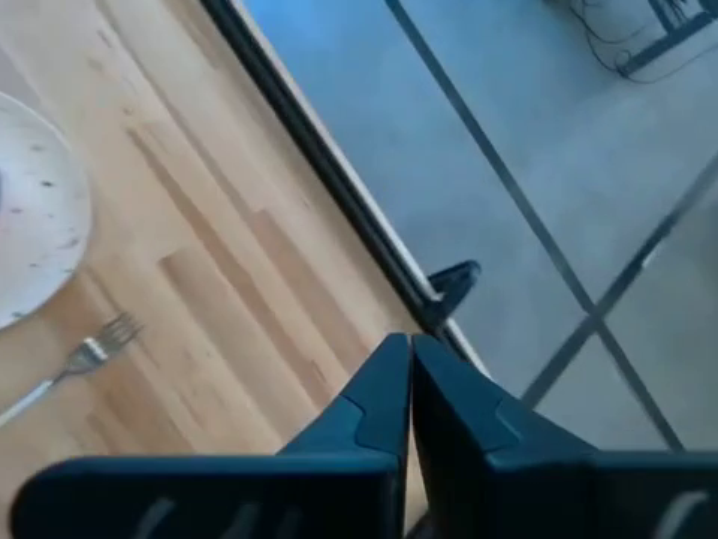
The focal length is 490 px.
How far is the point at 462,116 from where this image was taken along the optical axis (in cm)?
215.7

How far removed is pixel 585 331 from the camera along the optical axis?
224.6 cm

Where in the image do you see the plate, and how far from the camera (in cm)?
[38, 225], 37.6 cm

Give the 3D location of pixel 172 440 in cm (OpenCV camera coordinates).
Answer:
(-14.8, 13.6, 38.6)

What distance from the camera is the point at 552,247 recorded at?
225.4 cm

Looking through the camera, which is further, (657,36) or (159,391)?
(657,36)

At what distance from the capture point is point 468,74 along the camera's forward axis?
223.1 cm

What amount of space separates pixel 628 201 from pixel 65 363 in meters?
2.899

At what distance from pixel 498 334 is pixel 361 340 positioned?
5.255ft

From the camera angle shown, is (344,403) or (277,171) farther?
(277,171)

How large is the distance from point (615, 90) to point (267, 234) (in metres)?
3.068

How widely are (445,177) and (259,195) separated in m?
1.623

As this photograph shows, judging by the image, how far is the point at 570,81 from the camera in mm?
2645

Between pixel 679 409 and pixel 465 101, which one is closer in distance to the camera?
pixel 465 101

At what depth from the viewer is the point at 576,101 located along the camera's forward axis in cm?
262.7

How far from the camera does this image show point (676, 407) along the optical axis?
243.8cm

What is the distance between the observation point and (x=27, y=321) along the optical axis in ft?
1.180

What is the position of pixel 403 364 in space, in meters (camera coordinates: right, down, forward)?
(0.008, 0.017, 0.087)
